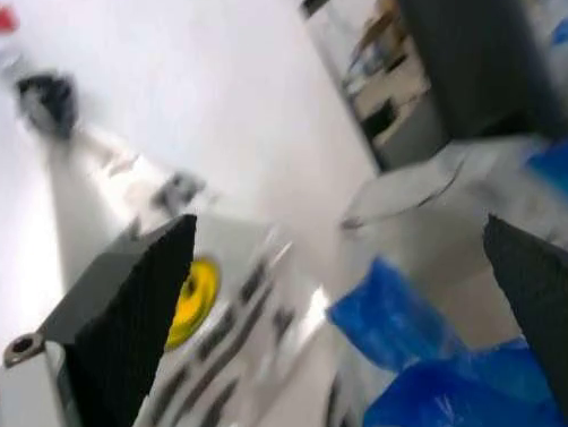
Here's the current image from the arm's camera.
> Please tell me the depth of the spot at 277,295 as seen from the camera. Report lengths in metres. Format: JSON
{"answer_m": 0.537}
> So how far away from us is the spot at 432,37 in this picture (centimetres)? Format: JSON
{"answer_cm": 73.8}
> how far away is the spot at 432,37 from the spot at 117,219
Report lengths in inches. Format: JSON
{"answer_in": 25.3}
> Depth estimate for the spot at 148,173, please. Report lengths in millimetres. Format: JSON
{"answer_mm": 470}
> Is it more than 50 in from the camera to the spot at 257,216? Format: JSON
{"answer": false}
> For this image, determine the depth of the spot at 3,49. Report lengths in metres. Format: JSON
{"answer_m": 0.433}
